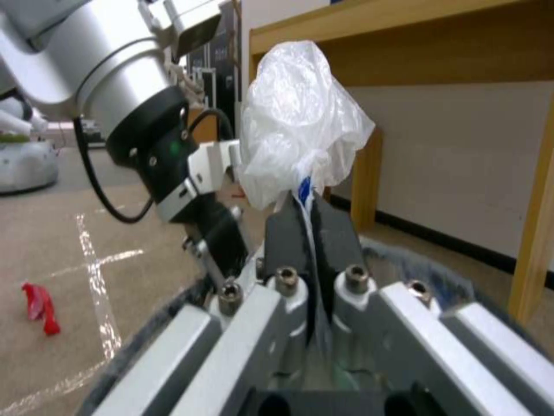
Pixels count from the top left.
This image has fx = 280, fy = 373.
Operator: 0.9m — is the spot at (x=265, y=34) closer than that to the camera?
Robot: No.
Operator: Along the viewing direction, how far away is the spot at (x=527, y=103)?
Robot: Its depth is about 104.1cm.
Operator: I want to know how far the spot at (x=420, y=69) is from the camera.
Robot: I'd say 127.5cm.
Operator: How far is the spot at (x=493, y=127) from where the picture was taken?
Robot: Its depth is about 112.8cm.
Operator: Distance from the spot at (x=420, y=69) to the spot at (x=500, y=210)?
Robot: Best guess: 56.3cm.
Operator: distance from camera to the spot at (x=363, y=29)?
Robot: I'd say 107.4cm.
